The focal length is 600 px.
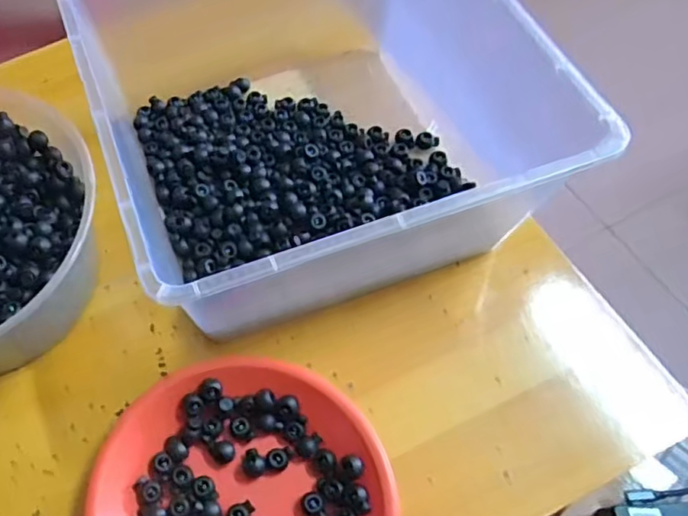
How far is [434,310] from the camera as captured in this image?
1.590 ft

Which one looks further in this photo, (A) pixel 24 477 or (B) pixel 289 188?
(B) pixel 289 188

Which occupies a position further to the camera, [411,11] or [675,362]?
[675,362]

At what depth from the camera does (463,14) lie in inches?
19.09

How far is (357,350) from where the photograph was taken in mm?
462

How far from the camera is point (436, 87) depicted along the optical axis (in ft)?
1.78

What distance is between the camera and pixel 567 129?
1.399 ft

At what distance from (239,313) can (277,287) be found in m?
0.03

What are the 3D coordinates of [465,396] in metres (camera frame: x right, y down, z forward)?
(0.083, 0.100, 0.449)

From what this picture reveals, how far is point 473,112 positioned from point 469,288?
142 millimetres

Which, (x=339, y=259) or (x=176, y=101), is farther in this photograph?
(x=176, y=101)

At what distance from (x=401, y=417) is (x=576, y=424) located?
117 mm

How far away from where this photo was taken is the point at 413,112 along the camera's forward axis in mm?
576

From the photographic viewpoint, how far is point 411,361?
1.519 ft

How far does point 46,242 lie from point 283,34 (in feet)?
1.03

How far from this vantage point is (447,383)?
17.91 inches

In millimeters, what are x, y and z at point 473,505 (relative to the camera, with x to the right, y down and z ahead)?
(83, 165, 417)

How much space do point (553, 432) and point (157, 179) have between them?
360 mm

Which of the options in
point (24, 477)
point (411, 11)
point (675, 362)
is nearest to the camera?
point (24, 477)

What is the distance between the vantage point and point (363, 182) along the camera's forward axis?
516 mm

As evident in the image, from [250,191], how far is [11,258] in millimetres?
193

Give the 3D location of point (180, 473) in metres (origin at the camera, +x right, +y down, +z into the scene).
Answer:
(-0.113, 0.149, 0.395)

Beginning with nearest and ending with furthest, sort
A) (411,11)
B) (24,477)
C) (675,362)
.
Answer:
(24,477)
(411,11)
(675,362)
